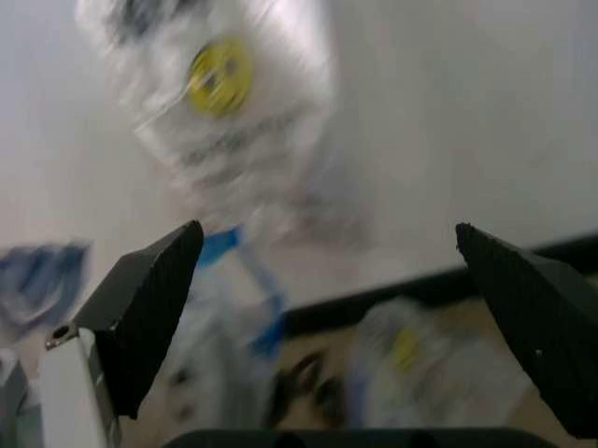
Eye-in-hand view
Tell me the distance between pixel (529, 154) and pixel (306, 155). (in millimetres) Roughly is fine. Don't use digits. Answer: two hundred eighty-four millimetres
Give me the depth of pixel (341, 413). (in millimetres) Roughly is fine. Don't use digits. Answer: four hundred thirty-one millimetres
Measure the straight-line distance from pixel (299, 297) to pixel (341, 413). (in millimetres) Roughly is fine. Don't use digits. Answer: one hundred sixty-four millimetres
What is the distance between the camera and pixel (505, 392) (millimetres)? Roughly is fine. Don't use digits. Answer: three hundred sixty-one millimetres
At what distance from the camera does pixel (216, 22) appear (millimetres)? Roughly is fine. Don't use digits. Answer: three hundred thirty-four millimetres
